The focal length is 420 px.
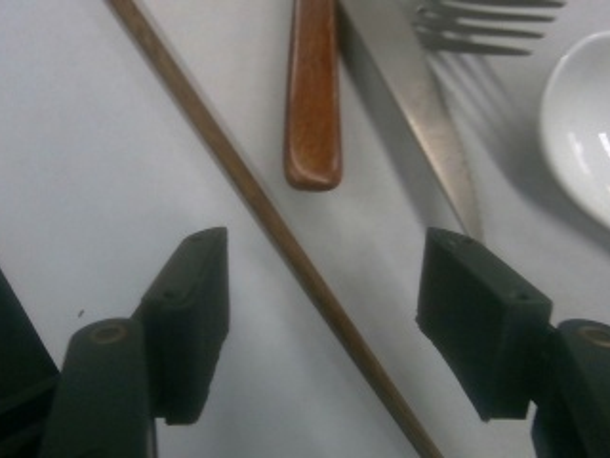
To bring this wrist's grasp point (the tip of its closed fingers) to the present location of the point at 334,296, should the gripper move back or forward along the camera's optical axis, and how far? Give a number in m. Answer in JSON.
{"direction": "forward", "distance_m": 0.019}

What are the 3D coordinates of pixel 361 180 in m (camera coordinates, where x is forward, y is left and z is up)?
(0.134, -0.018, 0.016)

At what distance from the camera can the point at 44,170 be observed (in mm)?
132

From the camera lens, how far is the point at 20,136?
0.433 feet

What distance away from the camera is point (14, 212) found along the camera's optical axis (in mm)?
130

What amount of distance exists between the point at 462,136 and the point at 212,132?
8.0cm

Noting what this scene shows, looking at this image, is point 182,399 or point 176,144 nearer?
point 182,399

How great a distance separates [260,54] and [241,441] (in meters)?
0.12

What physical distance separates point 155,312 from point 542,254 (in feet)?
0.39

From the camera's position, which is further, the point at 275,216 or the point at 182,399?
the point at 275,216

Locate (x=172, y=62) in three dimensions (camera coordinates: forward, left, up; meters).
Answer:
(0.134, 0.044, 0.055)

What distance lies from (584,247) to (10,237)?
0.18m

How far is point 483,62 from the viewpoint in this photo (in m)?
0.14

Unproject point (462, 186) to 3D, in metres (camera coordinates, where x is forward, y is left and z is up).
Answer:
(0.119, -0.044, 0.012)

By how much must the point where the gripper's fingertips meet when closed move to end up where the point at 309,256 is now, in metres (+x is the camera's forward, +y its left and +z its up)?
(0.019, 0.003, -0.002)

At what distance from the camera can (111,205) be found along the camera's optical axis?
13.1cm

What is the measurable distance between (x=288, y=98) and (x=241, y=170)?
0.03 metres

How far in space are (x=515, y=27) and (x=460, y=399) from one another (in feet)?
0.40

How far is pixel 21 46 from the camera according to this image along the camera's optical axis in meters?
0.13

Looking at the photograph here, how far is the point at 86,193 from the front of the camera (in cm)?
13.1

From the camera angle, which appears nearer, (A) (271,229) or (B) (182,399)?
(B) (182,399)

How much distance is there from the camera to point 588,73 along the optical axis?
118 millimetres

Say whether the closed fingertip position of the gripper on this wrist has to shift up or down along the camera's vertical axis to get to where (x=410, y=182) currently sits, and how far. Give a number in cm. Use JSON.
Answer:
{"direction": "up", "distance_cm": 2.2}

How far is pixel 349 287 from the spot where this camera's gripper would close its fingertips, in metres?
0.02

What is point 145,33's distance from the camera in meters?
0.14
